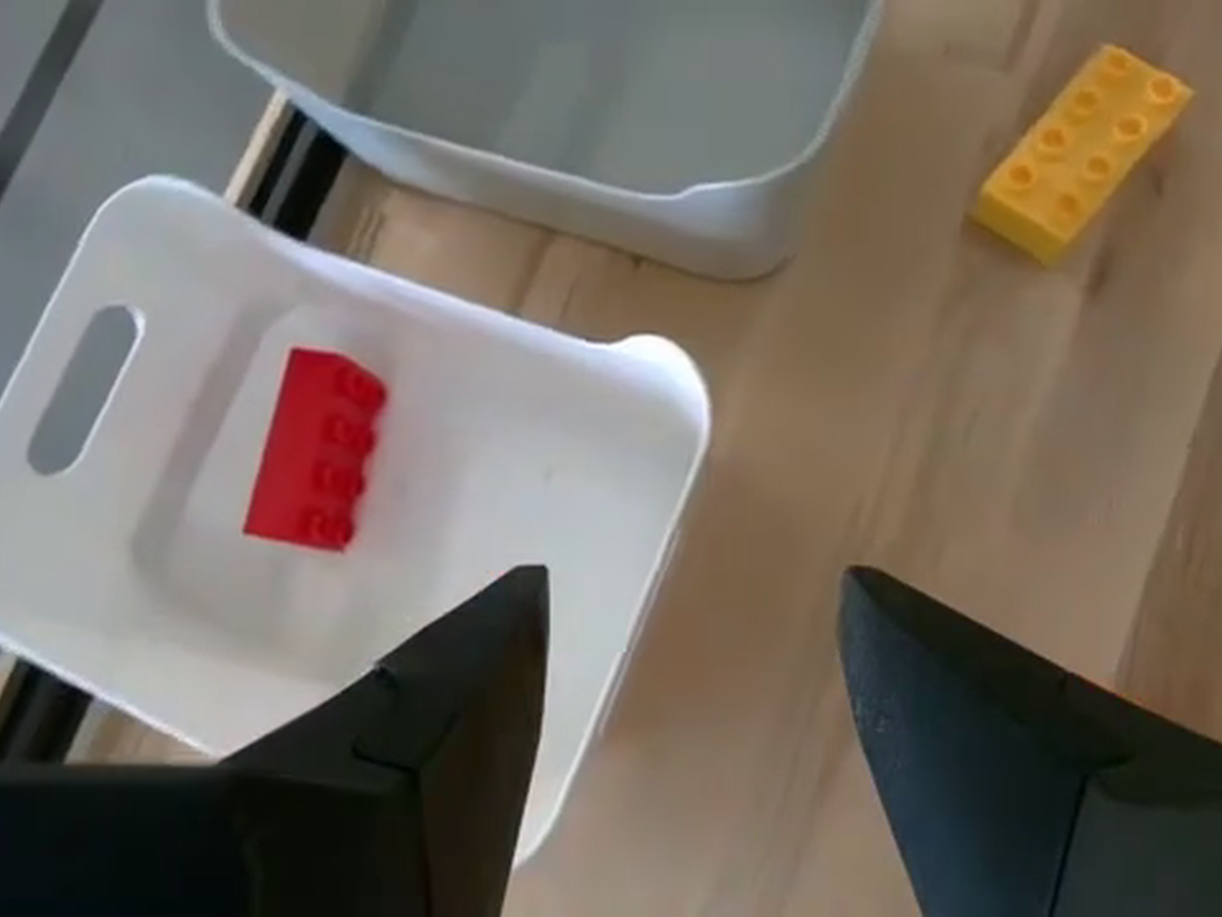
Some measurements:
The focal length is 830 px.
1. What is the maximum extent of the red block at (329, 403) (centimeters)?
around 6.3 centimeters
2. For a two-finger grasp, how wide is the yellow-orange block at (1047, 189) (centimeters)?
around 3.1 centimeters
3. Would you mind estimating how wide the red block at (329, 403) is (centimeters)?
around 3.4 centimeters
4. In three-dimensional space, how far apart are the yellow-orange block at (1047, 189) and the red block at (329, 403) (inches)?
around 9.4 inches
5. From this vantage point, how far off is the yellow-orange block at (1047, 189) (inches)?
around 10.0 inches
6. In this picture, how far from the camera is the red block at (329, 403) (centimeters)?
around 26.9 centimeters
